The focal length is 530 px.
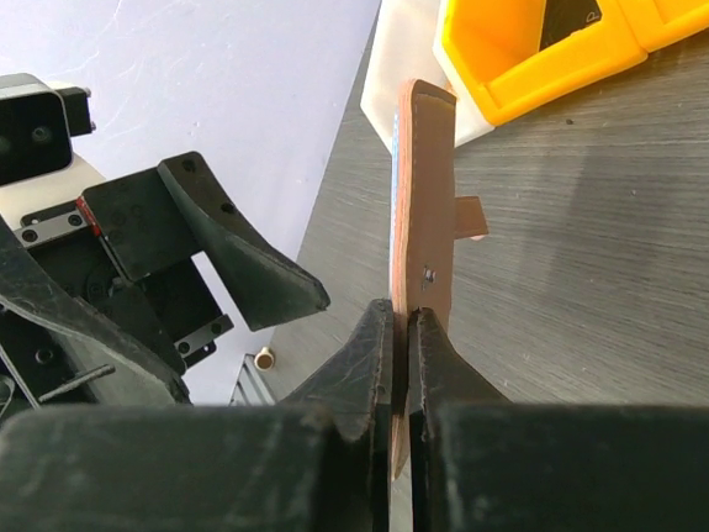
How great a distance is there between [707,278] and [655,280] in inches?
1.04

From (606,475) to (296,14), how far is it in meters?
0.82

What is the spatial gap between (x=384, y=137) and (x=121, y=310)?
27.1 cm

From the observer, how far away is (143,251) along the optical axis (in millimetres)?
271

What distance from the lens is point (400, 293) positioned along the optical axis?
132mm

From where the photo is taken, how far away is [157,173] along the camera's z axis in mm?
285

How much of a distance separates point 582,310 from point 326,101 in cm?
60.3

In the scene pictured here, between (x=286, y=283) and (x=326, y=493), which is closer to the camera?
(x=326, y=493)

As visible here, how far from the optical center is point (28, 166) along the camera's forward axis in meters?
0.26

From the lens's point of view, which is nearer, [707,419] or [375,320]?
[707,419]

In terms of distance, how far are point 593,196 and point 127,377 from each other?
0.25 metres

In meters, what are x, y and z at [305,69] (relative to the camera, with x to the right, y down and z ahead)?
(-0.070, -0.284, 0.779)

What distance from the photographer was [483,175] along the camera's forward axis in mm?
401

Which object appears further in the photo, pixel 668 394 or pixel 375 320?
pixel 668 394

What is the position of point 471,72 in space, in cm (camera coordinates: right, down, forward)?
(7.7, -12.7, 34.1)

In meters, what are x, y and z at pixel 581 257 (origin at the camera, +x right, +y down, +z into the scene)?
(0.132, -0.005, 0.296)

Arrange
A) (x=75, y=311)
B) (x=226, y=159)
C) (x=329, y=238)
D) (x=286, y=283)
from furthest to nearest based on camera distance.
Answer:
(x=226, y=159), (x=329, y=238), (x=286, y=283), (x=75, y=311)

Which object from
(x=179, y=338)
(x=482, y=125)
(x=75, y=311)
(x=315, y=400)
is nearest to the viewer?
(x=315, y=400)

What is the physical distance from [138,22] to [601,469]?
0.79m

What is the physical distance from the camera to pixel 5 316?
22.7 centimetres

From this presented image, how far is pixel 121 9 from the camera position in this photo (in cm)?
68.4

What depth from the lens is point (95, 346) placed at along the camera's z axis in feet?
0.68

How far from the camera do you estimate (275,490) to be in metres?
0.03
